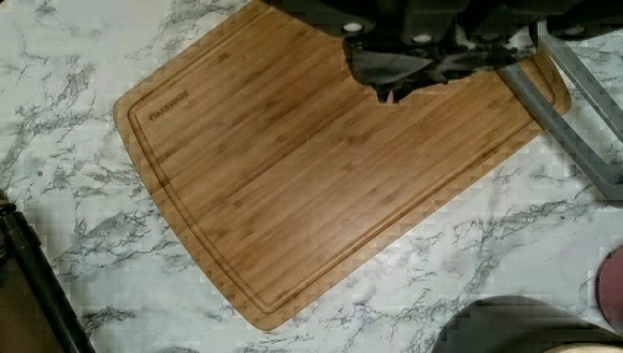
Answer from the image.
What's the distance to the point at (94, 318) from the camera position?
Its depth is about 46.4 centimeters.
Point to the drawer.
I don't see any drawer in this image.
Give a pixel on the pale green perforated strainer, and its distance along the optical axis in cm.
I'd need a view that shows the pale green perforated strainer, and this one doesn't.
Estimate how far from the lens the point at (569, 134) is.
About 43.8 centimeters from the camera.
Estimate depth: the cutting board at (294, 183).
About 46.3 centimeters.
